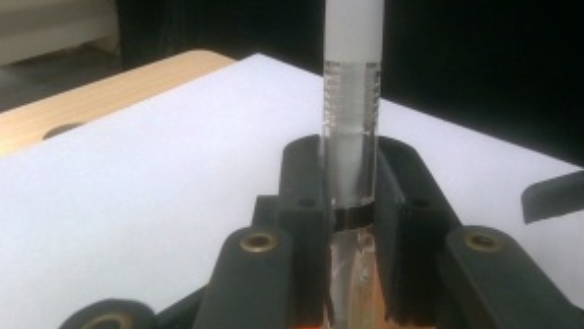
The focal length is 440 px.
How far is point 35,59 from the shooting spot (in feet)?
6.254

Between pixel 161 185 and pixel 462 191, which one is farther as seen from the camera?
pixel 462 191

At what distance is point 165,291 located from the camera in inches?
10.07

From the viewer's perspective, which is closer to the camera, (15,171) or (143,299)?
(143,299)

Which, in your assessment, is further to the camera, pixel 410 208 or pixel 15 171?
pixel 15 171

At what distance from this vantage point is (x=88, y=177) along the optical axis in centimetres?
33.1

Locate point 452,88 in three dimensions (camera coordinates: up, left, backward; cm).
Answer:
(12.5, -26.3, -70.8)

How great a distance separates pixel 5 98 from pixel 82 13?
17.32 inches

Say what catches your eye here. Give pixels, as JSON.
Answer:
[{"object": "pen", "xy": [351, 94]}]

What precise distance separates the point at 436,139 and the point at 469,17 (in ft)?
1.047

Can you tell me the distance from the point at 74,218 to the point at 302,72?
32.2 cm

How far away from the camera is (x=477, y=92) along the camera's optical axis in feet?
2.256

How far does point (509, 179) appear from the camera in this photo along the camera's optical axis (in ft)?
1.268

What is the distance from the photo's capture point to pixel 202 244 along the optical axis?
28.7 centimetres

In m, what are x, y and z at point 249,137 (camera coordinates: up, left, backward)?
(0.025, 0.038, -0.400)

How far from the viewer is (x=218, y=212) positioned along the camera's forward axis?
314 mm

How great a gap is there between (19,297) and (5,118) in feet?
0.808

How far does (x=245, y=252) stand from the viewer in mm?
68
